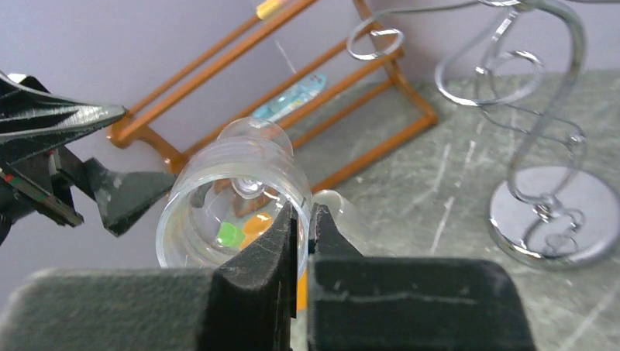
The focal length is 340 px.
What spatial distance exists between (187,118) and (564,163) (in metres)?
0.692

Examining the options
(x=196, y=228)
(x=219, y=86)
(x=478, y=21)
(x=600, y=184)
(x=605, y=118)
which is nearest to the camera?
(x=196, y=228)

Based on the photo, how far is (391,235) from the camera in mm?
528

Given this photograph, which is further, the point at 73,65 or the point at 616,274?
the point at 73,65

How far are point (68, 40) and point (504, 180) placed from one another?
29.20 inches

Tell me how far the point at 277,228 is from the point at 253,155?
60 mm

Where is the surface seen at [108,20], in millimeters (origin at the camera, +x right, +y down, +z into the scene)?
(-365, -281, 615)

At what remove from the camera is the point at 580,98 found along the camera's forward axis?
0.493 metres

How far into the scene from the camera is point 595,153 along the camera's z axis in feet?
1.427

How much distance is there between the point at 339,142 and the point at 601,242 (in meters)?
0.471

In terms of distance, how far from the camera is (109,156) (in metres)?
0.641

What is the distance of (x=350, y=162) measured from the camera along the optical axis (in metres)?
0.672

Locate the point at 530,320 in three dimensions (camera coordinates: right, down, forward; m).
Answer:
(0.249, 0.164, 0.368)

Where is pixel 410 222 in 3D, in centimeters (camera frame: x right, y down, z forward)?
(15.8, 7.4, 52.2)

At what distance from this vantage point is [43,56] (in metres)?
0.558

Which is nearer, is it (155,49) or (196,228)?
(196,228)

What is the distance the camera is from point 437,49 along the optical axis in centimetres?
63.6

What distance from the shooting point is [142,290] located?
33 mm

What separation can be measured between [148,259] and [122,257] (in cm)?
5.1

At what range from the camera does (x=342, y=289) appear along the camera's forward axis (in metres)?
0.032

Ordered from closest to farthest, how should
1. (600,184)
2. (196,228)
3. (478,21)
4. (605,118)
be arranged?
(196,228)
(600,184)
(605,118)
(478,21)

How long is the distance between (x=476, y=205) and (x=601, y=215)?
0.473 ft

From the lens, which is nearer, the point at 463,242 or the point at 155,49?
the point at 463,242
